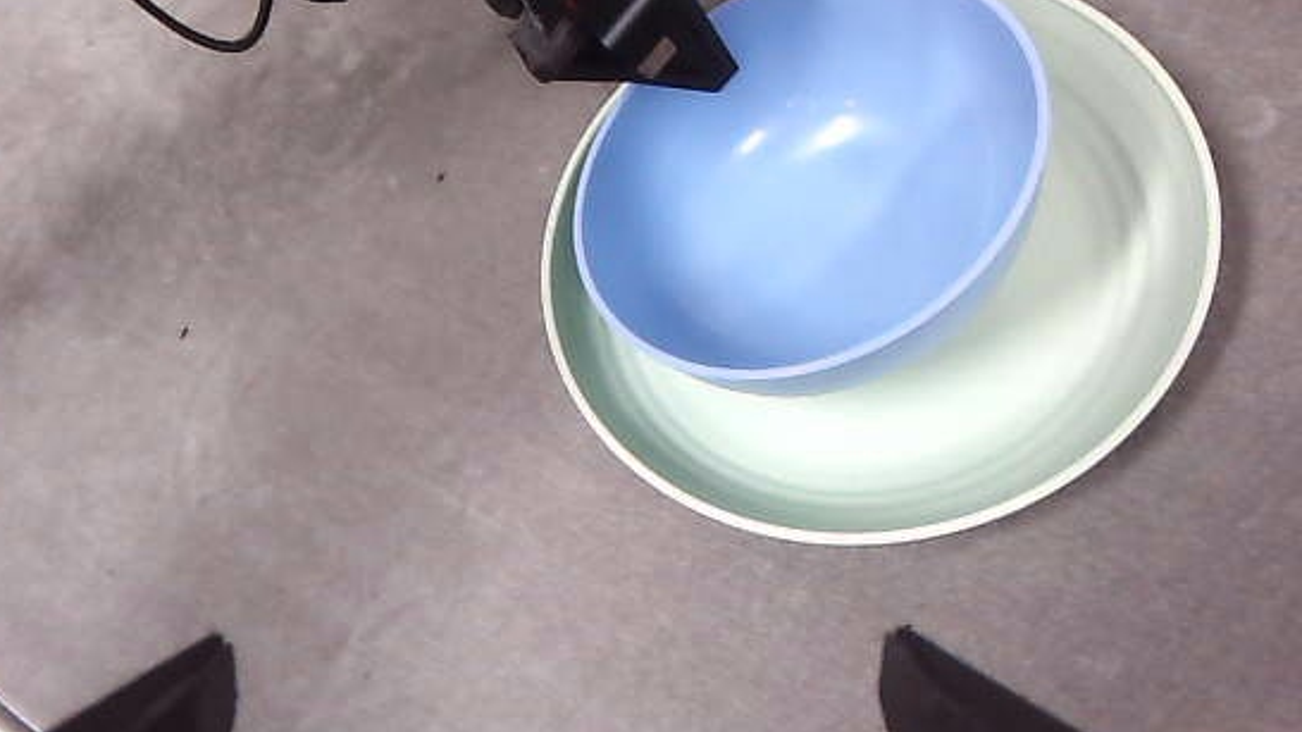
**Question:** Would you say the bowl at (814, 175) is wider than 7 centimeters?
A) No
B) Yes
**Answer:** B

**Question:** Could you estimate how far the bowl at (814, 175) is from the camera?
A) 36.3 centimeters
B) 74.0 centimeters
**Answer:** A

**Question:** How far into the scene is the plate at (1112, 318), counting from the camera?
A) 72.0 centimeters
B) 108.7 centimeters
C) 31.6 centimeters
D) 47.7 centimeters
**Answer:** C

